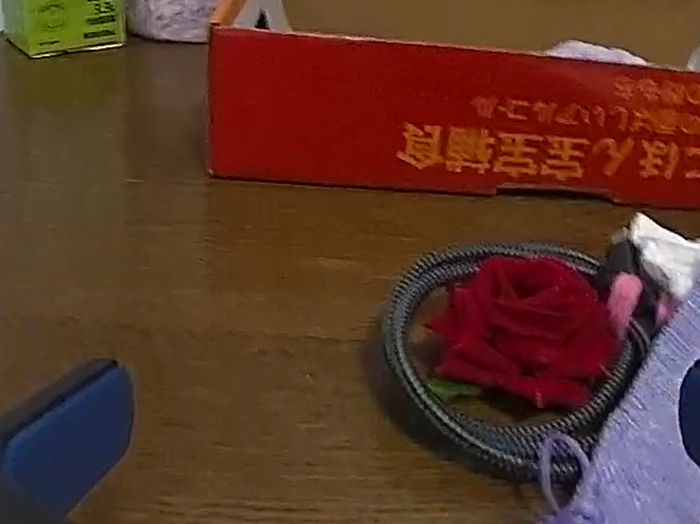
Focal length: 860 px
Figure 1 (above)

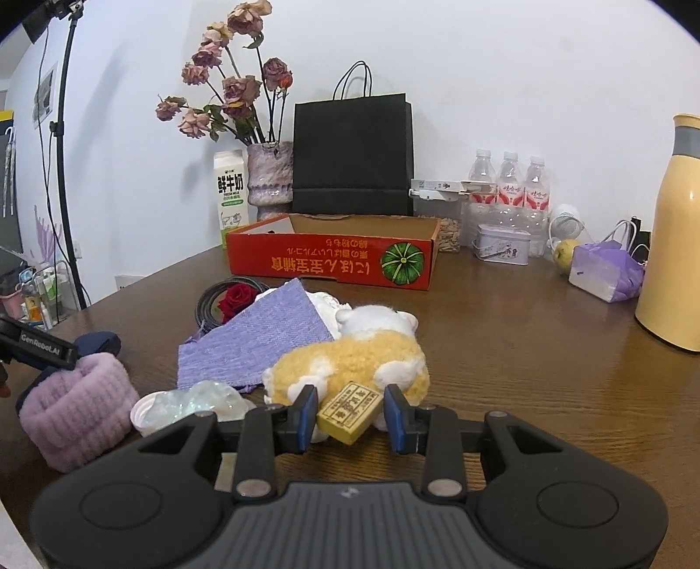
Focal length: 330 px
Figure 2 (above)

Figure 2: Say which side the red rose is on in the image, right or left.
Left

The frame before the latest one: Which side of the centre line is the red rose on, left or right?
Right

